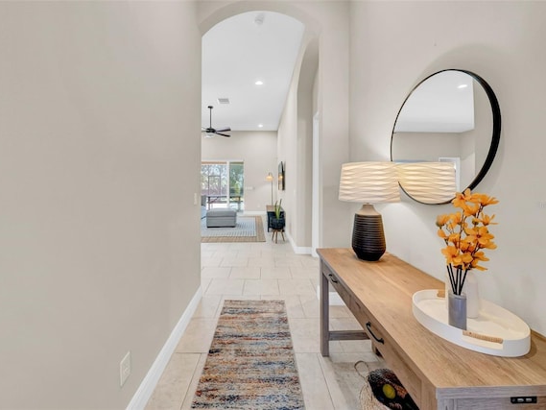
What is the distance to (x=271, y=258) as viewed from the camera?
4.61m

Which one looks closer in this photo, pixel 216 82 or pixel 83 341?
pixel 83 341

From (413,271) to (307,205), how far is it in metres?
3.39

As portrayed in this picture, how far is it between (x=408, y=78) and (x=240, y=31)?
2.90 metres

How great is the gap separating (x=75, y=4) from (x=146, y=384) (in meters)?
1.82

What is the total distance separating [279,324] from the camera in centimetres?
243

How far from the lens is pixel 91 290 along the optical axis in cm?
103

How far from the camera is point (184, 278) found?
7.54ft

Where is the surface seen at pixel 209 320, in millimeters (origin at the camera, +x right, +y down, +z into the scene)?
(-587, 1063, 2461)

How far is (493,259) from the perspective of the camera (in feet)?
3.73

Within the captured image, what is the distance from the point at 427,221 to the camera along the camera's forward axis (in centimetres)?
162

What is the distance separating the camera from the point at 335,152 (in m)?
2.82

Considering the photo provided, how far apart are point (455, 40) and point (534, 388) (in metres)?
1.46

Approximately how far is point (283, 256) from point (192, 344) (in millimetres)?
2784

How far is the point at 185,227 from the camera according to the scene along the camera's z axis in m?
2.35

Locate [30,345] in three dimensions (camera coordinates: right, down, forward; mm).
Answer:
(-702, 405, 751)

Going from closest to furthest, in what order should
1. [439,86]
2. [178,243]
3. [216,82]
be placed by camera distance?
[439,86]
[178,243]
[216,82]

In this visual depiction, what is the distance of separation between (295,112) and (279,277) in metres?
3.10

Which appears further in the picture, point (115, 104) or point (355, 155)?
point (355, 155)

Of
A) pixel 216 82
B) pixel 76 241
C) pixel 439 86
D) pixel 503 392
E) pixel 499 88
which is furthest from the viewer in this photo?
pixel 216 82

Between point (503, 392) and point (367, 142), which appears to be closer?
point (503, 392)

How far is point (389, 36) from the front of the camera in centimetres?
203

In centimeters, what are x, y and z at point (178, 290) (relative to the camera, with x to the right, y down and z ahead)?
(-76, 68, 211)
